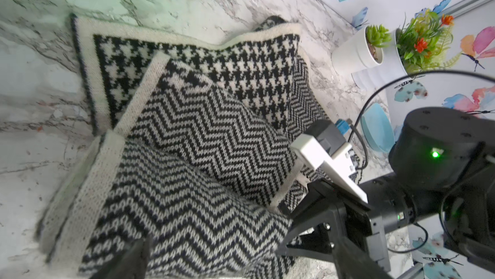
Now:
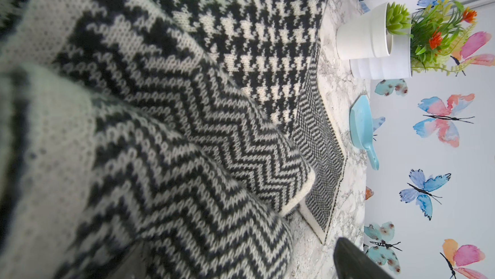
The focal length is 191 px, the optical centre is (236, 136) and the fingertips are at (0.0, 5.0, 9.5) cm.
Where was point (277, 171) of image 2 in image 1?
[269, 149]
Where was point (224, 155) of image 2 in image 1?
[231, 139]
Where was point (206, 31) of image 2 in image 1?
[217, 71]
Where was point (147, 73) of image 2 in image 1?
[187, 95]
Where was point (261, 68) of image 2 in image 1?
[254, 86]
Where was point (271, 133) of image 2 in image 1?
[259, 124]
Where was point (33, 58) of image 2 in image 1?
[144, 95]
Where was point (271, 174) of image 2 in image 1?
[265, 152]
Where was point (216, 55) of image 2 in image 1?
[223, 82]
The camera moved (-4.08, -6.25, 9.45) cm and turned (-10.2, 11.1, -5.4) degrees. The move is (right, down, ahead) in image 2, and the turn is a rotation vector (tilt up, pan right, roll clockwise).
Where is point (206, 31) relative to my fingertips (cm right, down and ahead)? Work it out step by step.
Match in image 1: (217, 71)
Lens distortion: small
Without the rotation = (217, 71) rotated by (10.2, -11.1, 5.4) degrees = (184, 23)
Disparity in x = 184 − 206 = -22 px
Pixels from centre = 184 − 236 = -52 px
Depth = (focal length × move right − pixels from centre × move ahead) / disparity = (191 × (-4.08) − (-52) × 9.45) / (-22) = (-779.28 − (-491.4)) / (-22) = -287.88 / (-22) = 13.1 cm
Right of the camera ≈ -2.1 cm
Down from the camera ≈ -6.8 cm
From the fingertips = (right, down, depth) − fingertips = (-2.1, -6.8, 13.1) − (0.0, 5.0, 9.5) = (-2.1, -11.8, 3.6) cm
Would closing now pinch that exact spot? no
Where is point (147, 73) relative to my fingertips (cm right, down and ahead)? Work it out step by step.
Match in image 1: (187, 95)
Lens distortion: small, but non-square pixels can throw off triangulation
Depth ≈ 11.3 cm
Right of the camera ≈ -5.3 cm
Down from the camera ≈ -3.5 cm
From the fingertips = (right, down, depth) − fingertips = (-5.3, -3.5, 11.3) − (0.0, 5.0, 9.5) = (-5.3, -8.5, 1.8) cm
Would closing now pinch that exact spot? no
